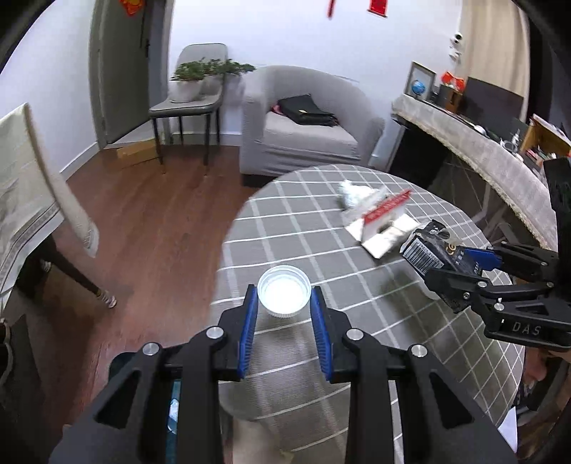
[request] For my depth test, please say which of the white plastic lid and the grey armchair is the farther object.
[reply] grey armchair
[request] Judging by the image, how wide do you think the white plastic lid is in meters?
[reply] 0.031
[request] How far is the grey armchair seen at x=303, y=132 away from the round checked table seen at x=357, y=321 in meters?
[reply] 0.973
